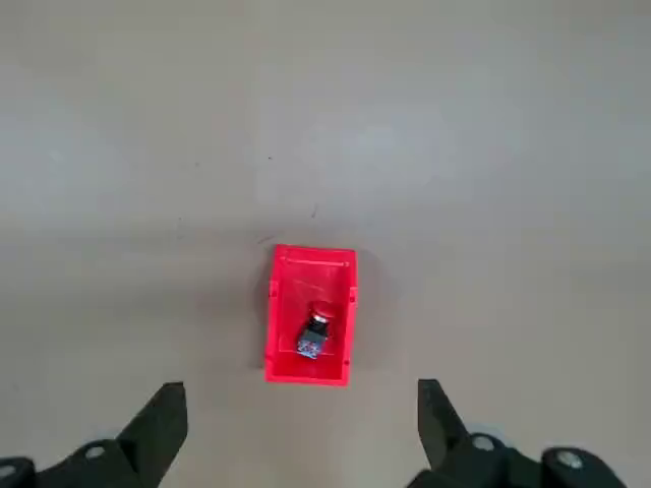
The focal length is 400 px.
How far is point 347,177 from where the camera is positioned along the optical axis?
55.9cm

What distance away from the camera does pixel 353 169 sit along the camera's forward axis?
0.558m

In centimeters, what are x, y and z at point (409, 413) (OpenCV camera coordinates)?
(13.1, 26.6, 62.3)

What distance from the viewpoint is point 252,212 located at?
0.563 m

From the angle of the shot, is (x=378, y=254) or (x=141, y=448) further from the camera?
(x=378, y=254)

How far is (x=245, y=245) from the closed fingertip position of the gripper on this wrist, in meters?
0.433

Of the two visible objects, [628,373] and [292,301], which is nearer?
[292,301]

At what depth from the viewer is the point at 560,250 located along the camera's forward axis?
1.928ft

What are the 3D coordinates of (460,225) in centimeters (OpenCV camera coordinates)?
(19.5, -3.0, 57.6)

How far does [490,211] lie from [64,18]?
2.092ft

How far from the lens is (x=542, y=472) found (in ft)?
0.304

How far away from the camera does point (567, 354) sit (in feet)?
2.020

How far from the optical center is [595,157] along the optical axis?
56.6cm

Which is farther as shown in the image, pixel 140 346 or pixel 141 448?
pixel 140 346

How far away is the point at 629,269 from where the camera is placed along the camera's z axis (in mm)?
596

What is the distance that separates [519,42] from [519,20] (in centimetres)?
2.7

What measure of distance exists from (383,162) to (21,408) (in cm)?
66.2

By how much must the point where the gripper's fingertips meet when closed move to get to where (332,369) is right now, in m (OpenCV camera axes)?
(0.016, 0.120, 0.398)

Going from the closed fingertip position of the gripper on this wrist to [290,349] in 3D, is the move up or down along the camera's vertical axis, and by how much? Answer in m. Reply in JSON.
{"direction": "down", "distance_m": 0.100}

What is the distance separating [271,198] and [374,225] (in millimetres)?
154

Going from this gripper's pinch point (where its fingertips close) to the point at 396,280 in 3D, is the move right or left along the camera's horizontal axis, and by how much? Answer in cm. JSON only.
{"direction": "right", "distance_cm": 11.2}

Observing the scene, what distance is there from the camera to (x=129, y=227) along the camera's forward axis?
22.09 inches

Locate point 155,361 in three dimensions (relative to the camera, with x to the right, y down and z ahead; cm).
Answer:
(-26.1, 17.6, 59.5)

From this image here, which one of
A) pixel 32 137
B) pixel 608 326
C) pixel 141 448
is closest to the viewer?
pixel 141 448

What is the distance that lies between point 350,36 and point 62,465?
0.557 m

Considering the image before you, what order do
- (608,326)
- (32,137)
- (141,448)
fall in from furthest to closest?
(608,326) → (32,137) → (141,448)

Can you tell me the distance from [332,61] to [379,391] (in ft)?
1.617
